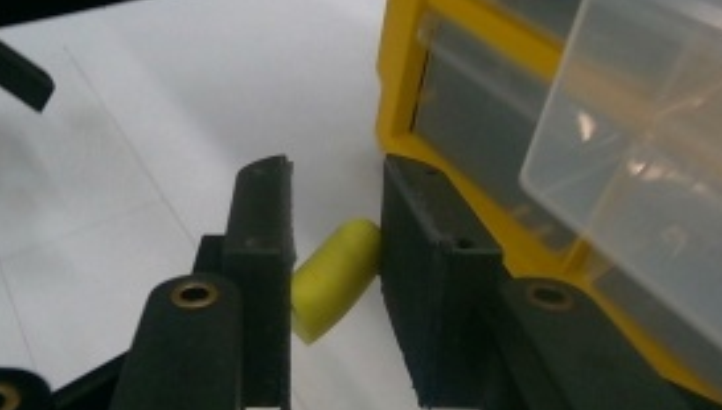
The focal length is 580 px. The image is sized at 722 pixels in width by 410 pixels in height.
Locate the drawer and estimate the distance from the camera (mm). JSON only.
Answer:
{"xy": [678, 125], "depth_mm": 141}

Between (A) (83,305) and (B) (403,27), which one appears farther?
(B) (403,27)

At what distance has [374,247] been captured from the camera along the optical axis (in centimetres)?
10.4

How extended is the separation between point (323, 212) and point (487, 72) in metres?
0.116

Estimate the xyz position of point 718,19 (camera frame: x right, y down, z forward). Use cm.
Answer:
(6.9, -3.6, 12.0)

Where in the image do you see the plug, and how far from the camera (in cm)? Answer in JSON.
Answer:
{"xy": [334, 279], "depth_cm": 9.4}

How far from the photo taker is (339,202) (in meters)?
0.334

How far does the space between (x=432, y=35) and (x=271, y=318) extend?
24.0 centimetres

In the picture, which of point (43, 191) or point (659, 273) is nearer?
point (659, 273)

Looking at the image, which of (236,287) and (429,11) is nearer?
(236,287)

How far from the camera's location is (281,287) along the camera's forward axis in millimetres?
78

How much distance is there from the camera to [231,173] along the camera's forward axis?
1.114 ft

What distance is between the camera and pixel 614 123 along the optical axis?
0.151 meters

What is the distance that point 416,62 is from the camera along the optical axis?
0.311 m

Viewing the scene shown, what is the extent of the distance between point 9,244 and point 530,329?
0.957 ft

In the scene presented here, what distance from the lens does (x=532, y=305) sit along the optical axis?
74 millimetres

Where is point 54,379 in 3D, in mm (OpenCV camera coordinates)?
(-131, 75, 233)

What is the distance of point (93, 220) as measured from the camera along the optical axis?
29.9 cm

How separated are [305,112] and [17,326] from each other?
22.3 cm
